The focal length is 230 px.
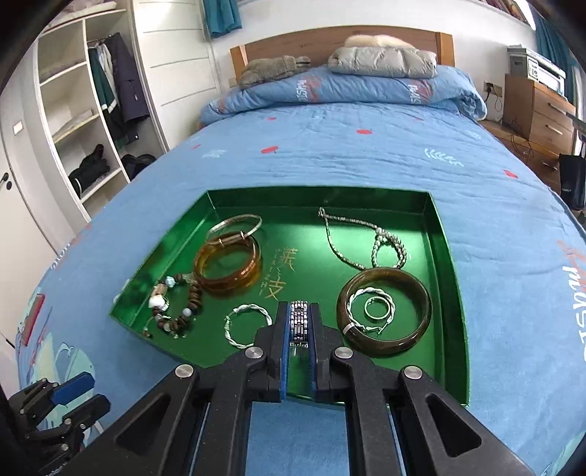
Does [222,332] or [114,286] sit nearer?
[222,332]

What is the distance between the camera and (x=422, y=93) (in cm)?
74.3

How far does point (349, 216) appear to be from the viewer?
0.252 meters

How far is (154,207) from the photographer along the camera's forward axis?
0.388m

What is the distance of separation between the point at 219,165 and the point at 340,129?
13.18 inches

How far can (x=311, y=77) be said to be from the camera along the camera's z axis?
896mm

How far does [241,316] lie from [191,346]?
0.054 metres

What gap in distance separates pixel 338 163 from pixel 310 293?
282 millimetres

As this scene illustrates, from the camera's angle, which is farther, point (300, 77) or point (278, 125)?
point (300, 77)

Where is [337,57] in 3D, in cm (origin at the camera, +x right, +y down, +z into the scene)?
(20.6, -99.9, 84.2)

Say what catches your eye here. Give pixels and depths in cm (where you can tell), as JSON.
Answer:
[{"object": "metal link bracelet", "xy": [299, 322]}, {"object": "twisted silver hoop", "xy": [244, 326]}, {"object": "green tray", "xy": [449, 264], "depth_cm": 15.7}, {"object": "dark brown bangle", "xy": [383, 311]}, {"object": "thin silver bangle", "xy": [234, 225]}, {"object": "silver chain necklace", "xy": [380, 233]}]

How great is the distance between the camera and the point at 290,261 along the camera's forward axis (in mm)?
216

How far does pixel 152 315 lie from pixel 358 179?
0.336m

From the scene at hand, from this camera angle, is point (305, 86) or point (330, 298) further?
point (305, 86)

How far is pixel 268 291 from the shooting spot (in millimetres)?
193

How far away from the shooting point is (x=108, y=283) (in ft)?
0.811

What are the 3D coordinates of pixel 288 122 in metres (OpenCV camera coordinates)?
(-0.034, -0.445, 0.696)

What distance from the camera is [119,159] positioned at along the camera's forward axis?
92.1 centimetres
